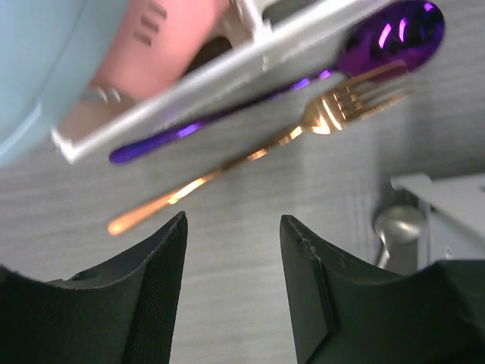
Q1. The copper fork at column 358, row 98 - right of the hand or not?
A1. yes

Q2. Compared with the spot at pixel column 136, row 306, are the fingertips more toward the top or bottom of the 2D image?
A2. top

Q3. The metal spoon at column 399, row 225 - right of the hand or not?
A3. yes

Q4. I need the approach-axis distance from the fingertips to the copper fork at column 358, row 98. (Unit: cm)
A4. 7.2

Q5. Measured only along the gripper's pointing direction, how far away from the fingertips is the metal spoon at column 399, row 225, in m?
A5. 0.018

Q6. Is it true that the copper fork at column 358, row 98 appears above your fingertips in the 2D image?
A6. yes

